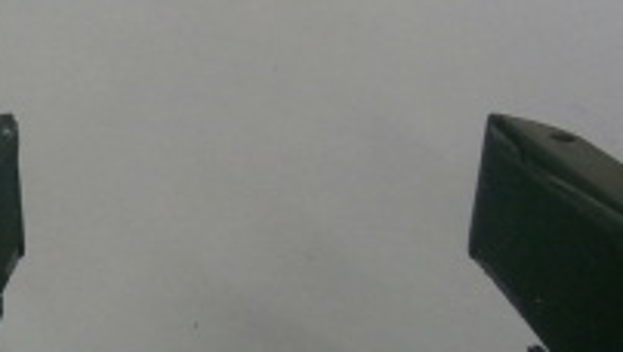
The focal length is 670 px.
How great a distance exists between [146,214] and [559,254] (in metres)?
0.107

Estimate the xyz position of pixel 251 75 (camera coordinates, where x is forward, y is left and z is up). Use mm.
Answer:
(192, 18, 29)

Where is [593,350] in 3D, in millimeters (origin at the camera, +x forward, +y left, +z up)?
(82, -30, -19)

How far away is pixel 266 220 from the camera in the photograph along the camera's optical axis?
172 millimetres

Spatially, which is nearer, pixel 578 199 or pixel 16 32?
pixel 578 199

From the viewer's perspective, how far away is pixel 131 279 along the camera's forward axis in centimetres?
15.9

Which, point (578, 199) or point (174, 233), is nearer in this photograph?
point (578, 199)

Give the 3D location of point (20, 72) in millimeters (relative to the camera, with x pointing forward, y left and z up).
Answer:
(181, 84, 29)

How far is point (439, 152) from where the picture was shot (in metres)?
0.189

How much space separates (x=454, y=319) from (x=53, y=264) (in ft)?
0.315

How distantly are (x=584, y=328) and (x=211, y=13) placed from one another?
0.147 m

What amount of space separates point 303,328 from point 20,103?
0.097 m

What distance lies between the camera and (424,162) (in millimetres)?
187

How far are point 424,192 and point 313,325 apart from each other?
0.047m

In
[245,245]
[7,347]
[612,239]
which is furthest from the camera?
[245,245]

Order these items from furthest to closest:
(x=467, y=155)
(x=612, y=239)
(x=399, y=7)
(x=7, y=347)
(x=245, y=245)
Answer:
(x=399, y=7) > (x=467, y=155) > (x=245, y=245) > (x=7, y=347) > (x=612, y=239)

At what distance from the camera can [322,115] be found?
18.9 centimetres

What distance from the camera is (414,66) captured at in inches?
7.93

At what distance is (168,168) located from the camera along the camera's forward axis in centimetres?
17.4

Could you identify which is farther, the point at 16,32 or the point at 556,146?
the point at 16,32

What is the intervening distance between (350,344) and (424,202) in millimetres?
42

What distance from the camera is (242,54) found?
195 millimetres

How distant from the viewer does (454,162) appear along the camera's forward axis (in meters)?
0.188
